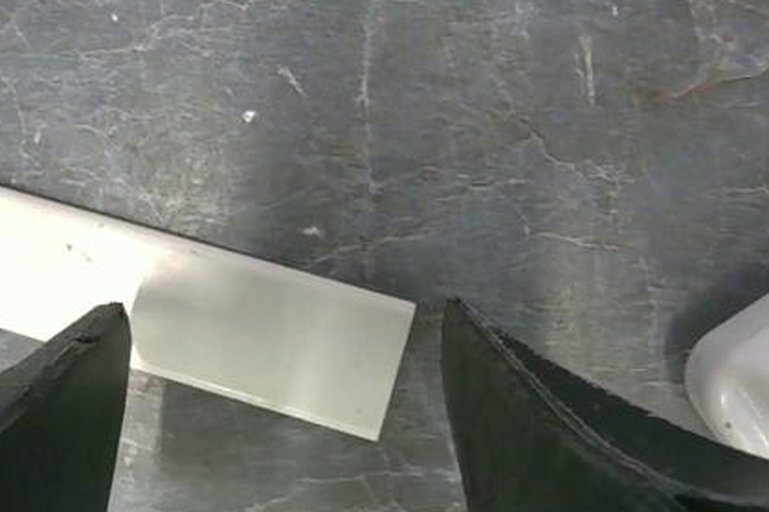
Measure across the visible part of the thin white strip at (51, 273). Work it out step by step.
Actual size ~ 2.8 cm
Edges: (34, 336), (71, 207)
Size in the image = sqrt((71 - 34)**2 + (336 - 207)**2) = 134 px
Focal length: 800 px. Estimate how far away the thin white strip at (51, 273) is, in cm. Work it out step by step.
Distance from the camera = focal length * actual size / size in the image = 800 * 2.8 / 134 = 16.7 cm
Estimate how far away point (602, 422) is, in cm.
8.8
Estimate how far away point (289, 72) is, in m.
0.157
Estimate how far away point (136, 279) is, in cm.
16.1
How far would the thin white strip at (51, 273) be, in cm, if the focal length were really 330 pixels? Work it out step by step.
Distance from the camera = focal length * actual size / size in the image = 330 * 2.8 / 134 = 6.9 cm
